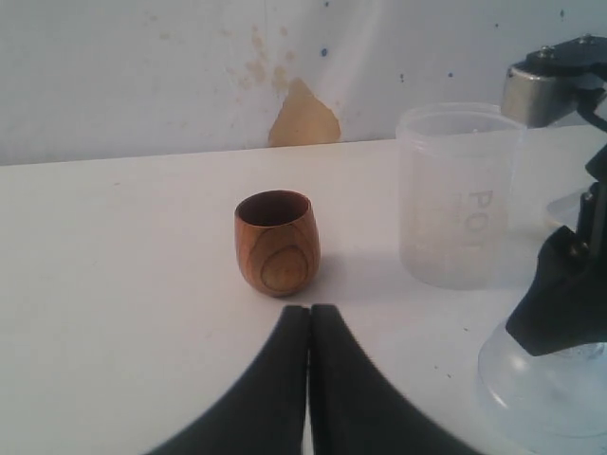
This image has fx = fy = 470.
Q: I'm about to grab the wooden cup at (x=276, y=242). How wide is it? In millimeters, please. Tell me briefly.
A: The wooden cup at (x=276, y=242) is approximately 70 mm in width.
Q: how far is it the frosted translucent plastic cup at (x=460, y=194) to the wooden cup at (x=276, y=242)
In millimeters, please. Use a full sentence.
A: The estimated distance from the wooden cup at (x=276, y=242) to the frosted translucent plastic cup at (x=460, y=194) is 148 mm.
